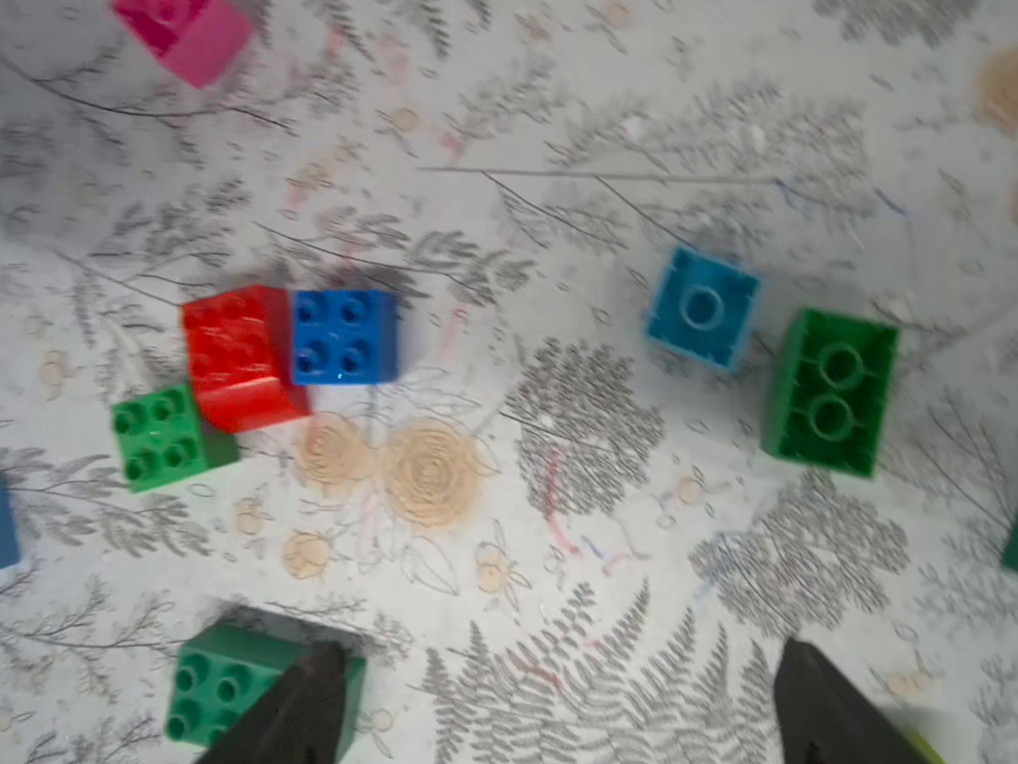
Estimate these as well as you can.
> What's the camera depth reading for the turquoise brick?
About 18.9 cm
> How broad is the turquoise brick?
About 3.1 cm
